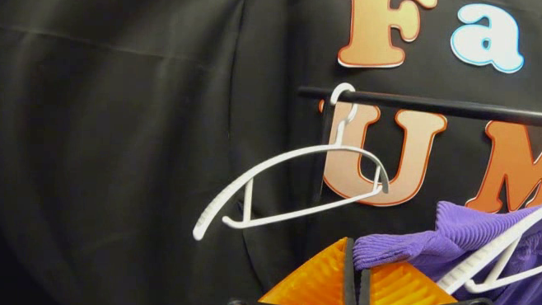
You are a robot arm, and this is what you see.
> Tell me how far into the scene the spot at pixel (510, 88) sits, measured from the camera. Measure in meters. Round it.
About 0.45 m.
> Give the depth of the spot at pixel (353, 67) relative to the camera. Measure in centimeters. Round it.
About 63 cm.
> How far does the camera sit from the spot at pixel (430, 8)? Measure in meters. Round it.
About 0.53 m.
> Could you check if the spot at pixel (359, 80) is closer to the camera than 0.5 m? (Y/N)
N.
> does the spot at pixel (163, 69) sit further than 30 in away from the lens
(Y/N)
N.
